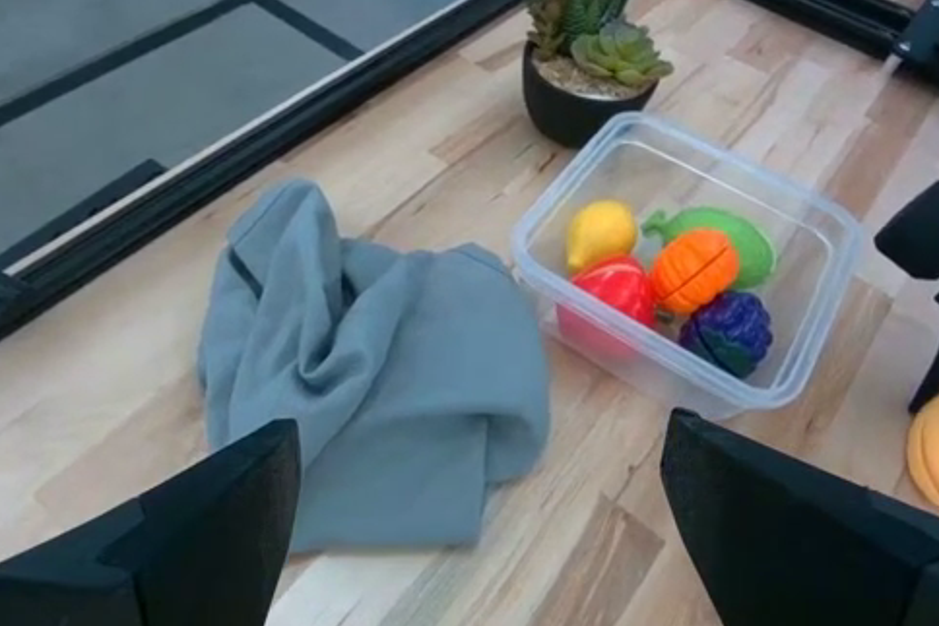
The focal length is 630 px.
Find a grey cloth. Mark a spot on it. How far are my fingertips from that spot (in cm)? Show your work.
Where the fingertips would meet: at (477, 443), depth ≈ 11.0 cm
Grey cloth: at (371, 344), depth ≈ 30.1 cm
Ahead = object depth − fingertip depth = 30.1 − 11.0 = 19.1 cm
Right of the fingertips ≈ -3.3 cm
Down from the fingertips ≈ -1.4 cm
Straight-line distance = √(ahead² + right² + down²) = √(19.1² + (-3.3)² + (-1.4)²) = 19.4 cm
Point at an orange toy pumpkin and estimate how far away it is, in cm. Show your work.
Position in the image: (695, 270)
Edge pixels: (655, 294), (730, 245)
Span in pixels = √((730 − 655)² + (294 − 245)²) = 90 px
Physical span ≈ 5.2 cm
Distance = focal length × physical span / span in pixels = 630 × 5.2 / 90 = 36.4 cm
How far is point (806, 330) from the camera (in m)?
0.34
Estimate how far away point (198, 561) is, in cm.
7.0
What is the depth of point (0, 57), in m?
1.78
